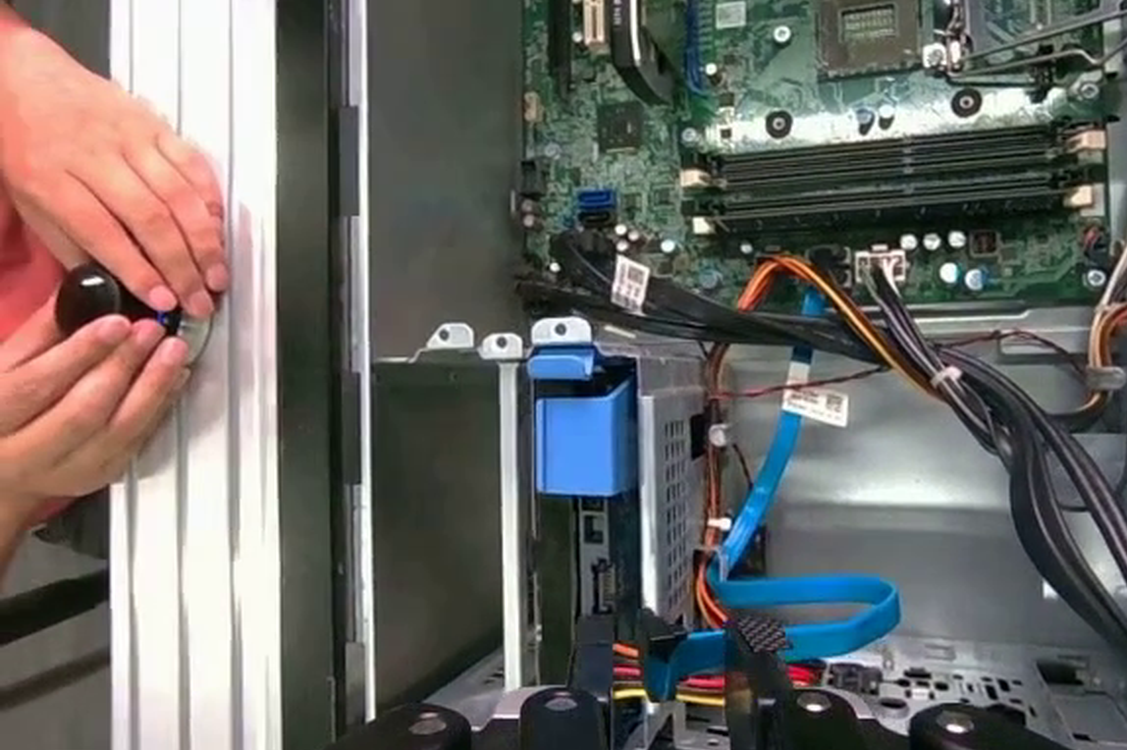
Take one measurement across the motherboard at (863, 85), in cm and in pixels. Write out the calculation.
Physical size ~ 24.7 cm
Edges: (526, 81), (1107, 88)
Size in pixels = sqrt((1107 - 526)**2 + (88 - 81)**2) = 581 px
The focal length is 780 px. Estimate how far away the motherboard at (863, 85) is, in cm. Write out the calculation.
Depth = focal length * physical size / size in pixels = 780 * 24.7 / 581 = 33.2 cm
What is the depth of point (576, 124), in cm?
36.6
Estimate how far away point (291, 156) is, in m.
0.22
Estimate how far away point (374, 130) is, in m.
0.23
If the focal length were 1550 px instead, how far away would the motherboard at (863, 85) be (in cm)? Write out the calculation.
Depth = focal length * physical size / size in pixels = 1550 * 24.7 / 581 = 65.9 cm
